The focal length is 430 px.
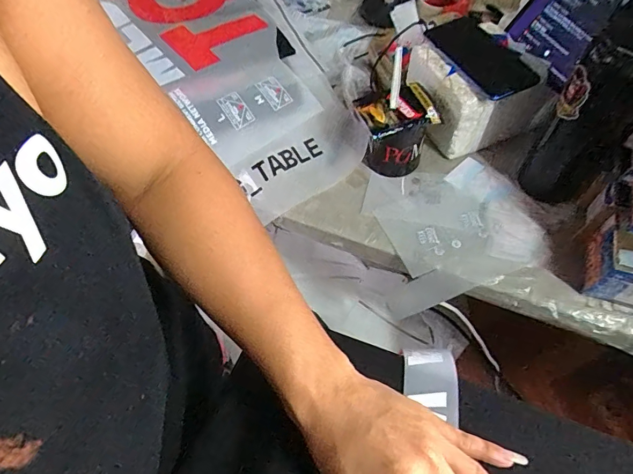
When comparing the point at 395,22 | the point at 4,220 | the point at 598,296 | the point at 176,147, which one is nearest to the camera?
the point at 4,220

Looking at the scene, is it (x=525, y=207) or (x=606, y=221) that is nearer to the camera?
(x=606, y=221)

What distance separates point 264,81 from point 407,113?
0.213 metres

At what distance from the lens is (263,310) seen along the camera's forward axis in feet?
1.001

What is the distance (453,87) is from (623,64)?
186 millimetres

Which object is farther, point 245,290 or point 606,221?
point 606,221

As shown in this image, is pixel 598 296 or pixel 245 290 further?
pixel 598 296

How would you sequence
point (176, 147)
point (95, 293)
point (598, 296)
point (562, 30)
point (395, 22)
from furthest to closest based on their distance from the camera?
point (395, 22), point (562, 30), point (598, 296), point (176, 147), point (95, 293)

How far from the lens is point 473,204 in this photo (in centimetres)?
59.8

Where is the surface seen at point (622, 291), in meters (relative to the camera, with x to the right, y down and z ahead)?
(0.345, 0.061, 0.482)

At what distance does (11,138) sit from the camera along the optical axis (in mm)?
162

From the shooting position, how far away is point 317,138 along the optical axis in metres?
0.649

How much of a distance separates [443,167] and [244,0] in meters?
0.462

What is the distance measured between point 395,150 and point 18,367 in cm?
51.4

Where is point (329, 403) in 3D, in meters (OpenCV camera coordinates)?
(0.009, 0.114, 0.292)

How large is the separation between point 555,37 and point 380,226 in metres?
0.343

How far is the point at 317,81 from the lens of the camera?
2.193 feet

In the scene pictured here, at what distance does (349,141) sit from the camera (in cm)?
65.5

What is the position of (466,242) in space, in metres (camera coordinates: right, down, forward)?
(0.199, 0.007, 0.568)

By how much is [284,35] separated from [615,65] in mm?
486

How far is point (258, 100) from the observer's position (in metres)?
0.611

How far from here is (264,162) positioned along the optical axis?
0.617m

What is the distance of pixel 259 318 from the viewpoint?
304mm
